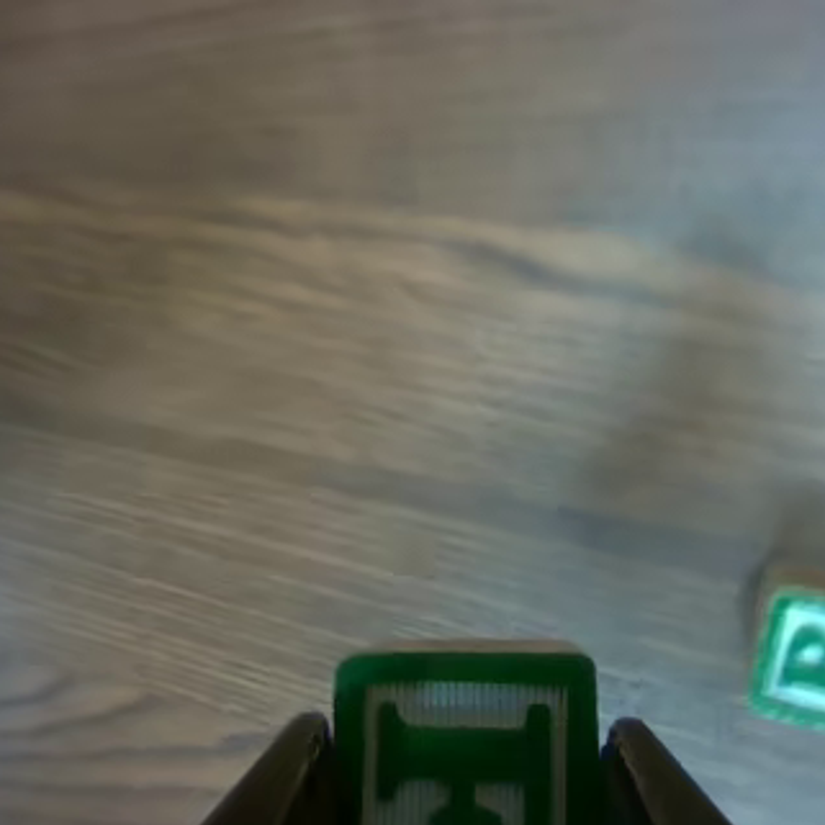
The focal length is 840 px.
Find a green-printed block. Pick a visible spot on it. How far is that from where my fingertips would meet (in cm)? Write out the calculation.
Where the fingertips would meet: at (466, 765), depth ≈ 9.5 cm
Green-printed block: at (466, 728), depth ≈ 8.7 cm
Ahead = object depth - fingertip depth = 8.7 - 9.5 = -0.8 cm
Right of the fingertips ≈ 0.0 cm
Down from the fingertips ≈ -0.7 cm
Straight-line distance = √(ahead² + right² + down²) = √((-0.8)² + 0.0² + (-0.7)²) = 1.1 cm
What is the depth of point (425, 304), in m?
0.227
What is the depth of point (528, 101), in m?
0.212
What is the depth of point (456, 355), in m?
0.227
